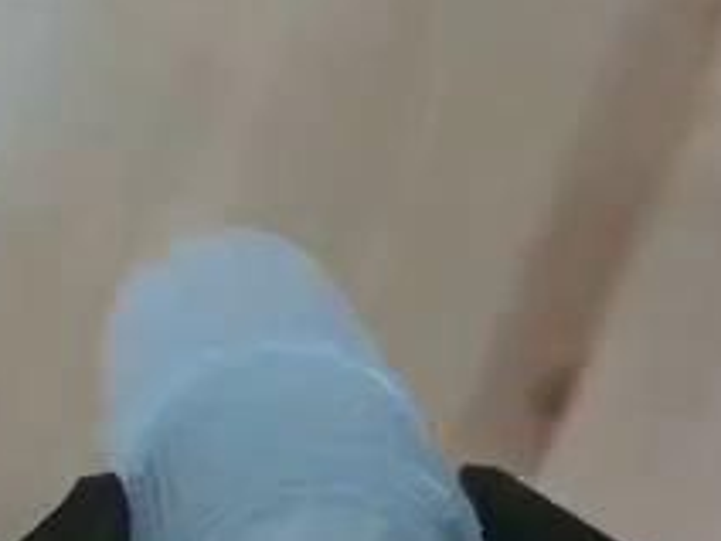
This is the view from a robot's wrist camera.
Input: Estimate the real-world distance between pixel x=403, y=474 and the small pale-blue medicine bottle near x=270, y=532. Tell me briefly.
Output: Estimated: 0.012 m.
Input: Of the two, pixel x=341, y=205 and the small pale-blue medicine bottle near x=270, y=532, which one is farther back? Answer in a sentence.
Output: It's pixel x=341, y=205.
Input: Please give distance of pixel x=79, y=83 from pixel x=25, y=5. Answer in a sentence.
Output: The distance is about 0.015 m.
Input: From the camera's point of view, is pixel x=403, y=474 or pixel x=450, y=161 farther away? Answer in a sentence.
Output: I'd go with pixel x=450, y=161.
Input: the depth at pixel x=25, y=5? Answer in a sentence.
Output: Its depth is about 0.171 m.
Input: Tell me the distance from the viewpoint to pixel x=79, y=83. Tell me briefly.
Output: 0.175 m or so.
